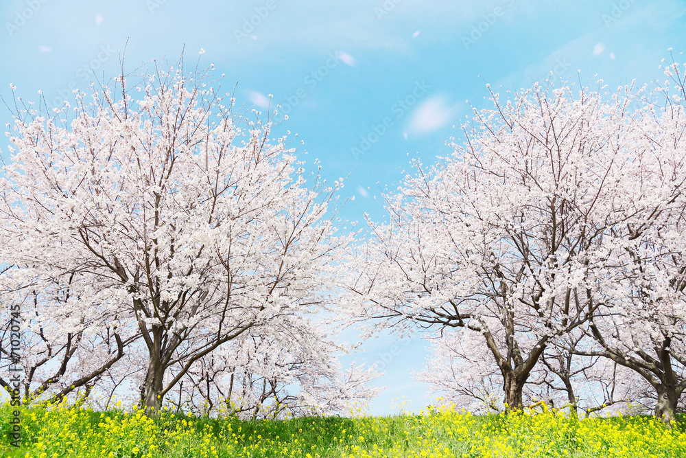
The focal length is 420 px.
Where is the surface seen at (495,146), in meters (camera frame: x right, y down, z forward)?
(4.37, -2.36, 12.02)

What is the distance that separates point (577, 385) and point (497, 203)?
13.2m

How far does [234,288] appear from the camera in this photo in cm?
973

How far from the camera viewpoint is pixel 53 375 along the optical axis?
1434cm

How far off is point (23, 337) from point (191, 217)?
29.2 ft

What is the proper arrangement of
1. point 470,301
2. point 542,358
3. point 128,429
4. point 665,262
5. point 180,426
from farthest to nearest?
point 542,358, point 470,301, point 665,262, point 180,426, point 128,429

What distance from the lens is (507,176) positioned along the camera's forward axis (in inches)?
494

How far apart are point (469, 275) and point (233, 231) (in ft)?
22.8

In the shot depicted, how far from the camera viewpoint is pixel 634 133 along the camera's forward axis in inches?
438

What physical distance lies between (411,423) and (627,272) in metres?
7.17

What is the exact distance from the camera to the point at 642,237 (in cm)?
1151

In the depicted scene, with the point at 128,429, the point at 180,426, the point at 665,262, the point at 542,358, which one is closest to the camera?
the point at 128,429

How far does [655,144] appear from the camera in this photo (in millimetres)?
11047

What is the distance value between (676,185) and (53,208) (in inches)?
554

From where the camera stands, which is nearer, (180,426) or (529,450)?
(529,450)

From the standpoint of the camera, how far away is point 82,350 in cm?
1510

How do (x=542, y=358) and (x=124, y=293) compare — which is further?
(x=542, y=358)

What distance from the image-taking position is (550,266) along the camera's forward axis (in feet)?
34.9

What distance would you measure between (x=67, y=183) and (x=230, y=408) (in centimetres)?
823

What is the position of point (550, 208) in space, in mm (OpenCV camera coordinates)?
(5884, -584, 11898)

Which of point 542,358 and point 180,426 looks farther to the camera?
point 542,358

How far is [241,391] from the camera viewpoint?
17844 millimetres

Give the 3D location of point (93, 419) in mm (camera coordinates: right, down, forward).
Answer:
(-4519, 3456, 7605)
